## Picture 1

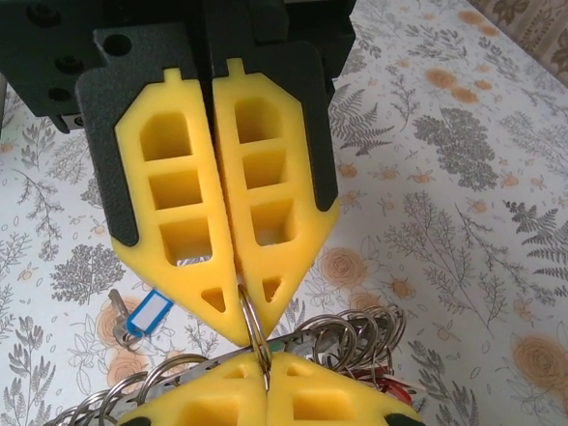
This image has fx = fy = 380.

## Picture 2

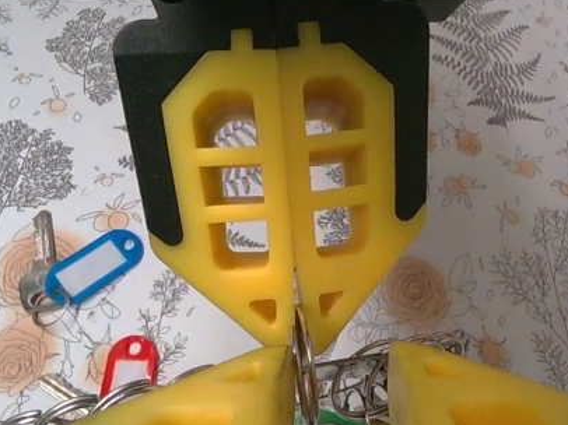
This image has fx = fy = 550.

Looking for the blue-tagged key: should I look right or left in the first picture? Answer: left
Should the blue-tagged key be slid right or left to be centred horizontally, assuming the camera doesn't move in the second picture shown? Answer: right
